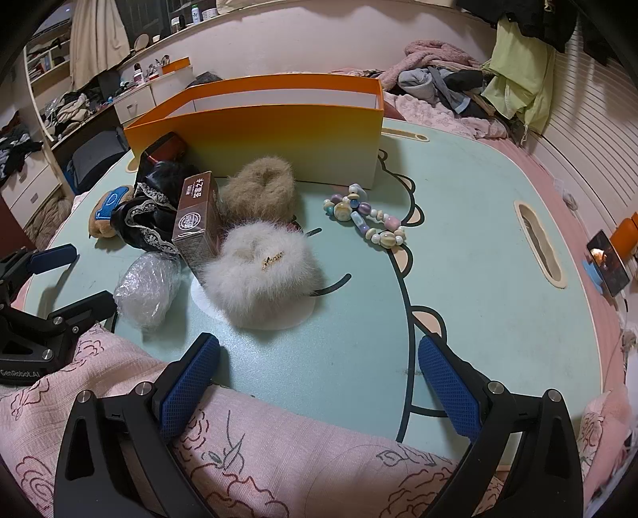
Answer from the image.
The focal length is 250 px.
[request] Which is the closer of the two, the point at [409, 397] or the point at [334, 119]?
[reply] the point at [409, 397]
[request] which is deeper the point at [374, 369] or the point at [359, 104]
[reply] the point at [359, 104]
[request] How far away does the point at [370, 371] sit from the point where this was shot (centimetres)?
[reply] ~10.3 cm
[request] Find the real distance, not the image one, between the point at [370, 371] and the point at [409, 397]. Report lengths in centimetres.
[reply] ~2.3 cm
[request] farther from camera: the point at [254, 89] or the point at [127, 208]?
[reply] the point at [254, 89]
